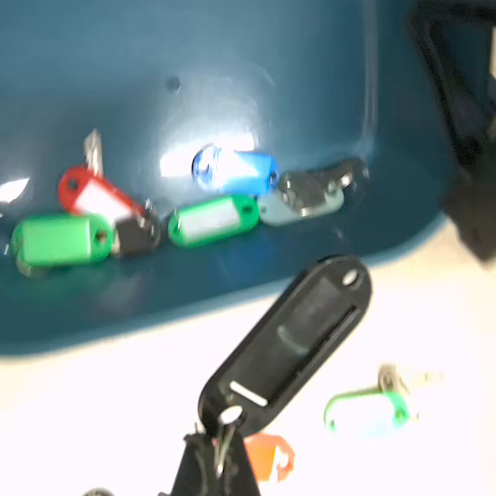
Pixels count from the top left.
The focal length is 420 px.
To move the view from the green tag at (49, 239) over to the blue tag at (244, 173), should the camera pan left or right? -> Right.
For the black-tagged key at (330, 319) to come early in a sideways sweep across the picture, which side should the sweep start on, right or left? -> Right.
If the photo is trimmed a little at a time from the top, which of the black-tagged key at (330, 319) or the blue tag at (244, 173) gets cut off first? -> The blue tag.
In this photo, which way should my eyes move to go from the blue tag at (244, 173) to the black-tagged key at (330, 319), right or left? -> Right.
Towing the green tag at (49, 239) and the black-tagged key at (330, 319) away from the lens together, is the black-tagged key at (330, 319) the trailing one? -> Yes.
If a printer prints this photo starting from its top edge, which of the green tag at (49, 239) or the black-tagged key at (330, 319) gets printed first? -> The green tag.
